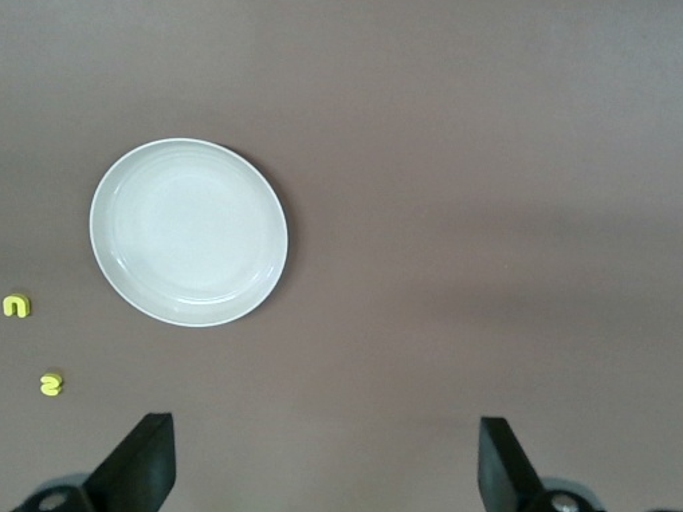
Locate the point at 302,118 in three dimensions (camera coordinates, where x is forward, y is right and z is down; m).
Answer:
(0.515, -0.038, -0.137)

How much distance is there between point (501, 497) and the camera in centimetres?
12.3

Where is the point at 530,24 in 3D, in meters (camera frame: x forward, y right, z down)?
(0.480, 0.181, -0.222)

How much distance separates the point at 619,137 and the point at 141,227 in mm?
501

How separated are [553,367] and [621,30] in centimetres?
36.7

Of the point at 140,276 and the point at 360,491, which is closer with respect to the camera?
the point at 140,276

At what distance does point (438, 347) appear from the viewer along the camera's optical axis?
589 millimetres

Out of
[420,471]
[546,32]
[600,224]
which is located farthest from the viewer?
[420,471]

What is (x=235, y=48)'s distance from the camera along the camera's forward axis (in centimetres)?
49.6

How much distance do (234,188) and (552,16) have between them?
35.3cm

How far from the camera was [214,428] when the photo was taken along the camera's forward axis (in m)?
0.631

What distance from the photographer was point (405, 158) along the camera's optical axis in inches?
20.63

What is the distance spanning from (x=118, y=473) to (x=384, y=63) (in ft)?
1.485

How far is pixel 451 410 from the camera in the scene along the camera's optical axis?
0.614 meters

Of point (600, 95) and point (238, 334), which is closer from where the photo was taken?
point (600, 95)

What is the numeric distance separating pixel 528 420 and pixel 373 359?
0.663ft

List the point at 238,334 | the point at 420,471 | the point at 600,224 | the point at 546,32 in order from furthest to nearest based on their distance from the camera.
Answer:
the point at 420,471 > the point at 238,334 > the point at 600,224 > the point at 546,32

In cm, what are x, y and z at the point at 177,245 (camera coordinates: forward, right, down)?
(55.7, -17.3, -1.1)

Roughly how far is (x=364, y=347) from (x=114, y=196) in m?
0.309

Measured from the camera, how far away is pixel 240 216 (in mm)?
543

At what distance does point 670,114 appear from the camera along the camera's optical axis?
0.502 metres

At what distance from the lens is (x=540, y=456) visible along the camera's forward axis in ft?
2.064

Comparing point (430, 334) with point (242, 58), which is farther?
point (430, 334)
